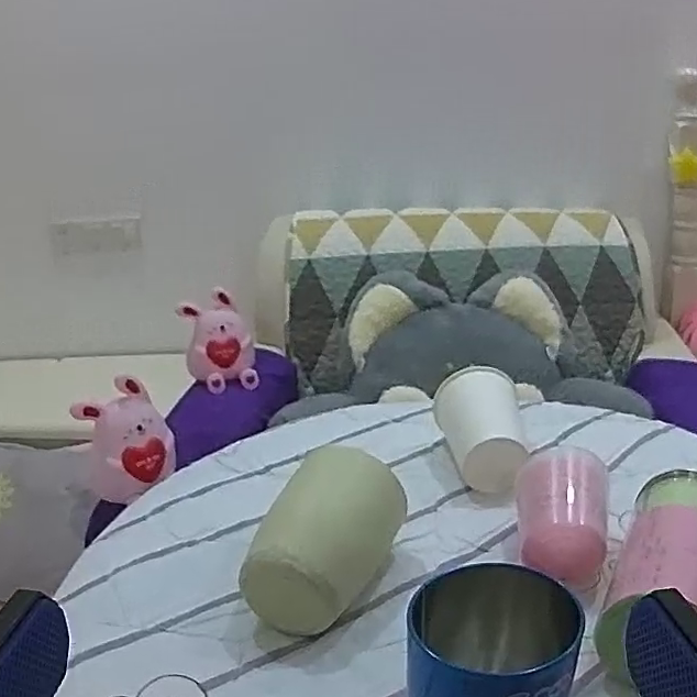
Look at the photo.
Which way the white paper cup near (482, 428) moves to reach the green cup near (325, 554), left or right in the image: left.
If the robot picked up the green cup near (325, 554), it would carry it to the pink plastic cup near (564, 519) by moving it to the right in the frame.
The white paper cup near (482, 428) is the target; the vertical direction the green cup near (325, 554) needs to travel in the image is up.
